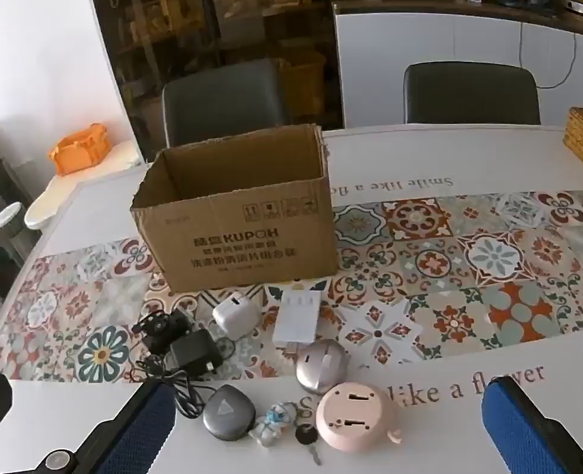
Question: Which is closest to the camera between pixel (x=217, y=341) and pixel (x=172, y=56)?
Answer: pixel (x=217, y=341)

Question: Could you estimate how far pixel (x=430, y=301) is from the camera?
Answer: about 425mm

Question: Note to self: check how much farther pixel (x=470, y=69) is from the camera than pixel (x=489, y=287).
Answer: about 333mm

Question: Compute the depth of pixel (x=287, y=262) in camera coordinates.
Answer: about 459mm

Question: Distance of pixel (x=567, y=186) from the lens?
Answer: about 560mm

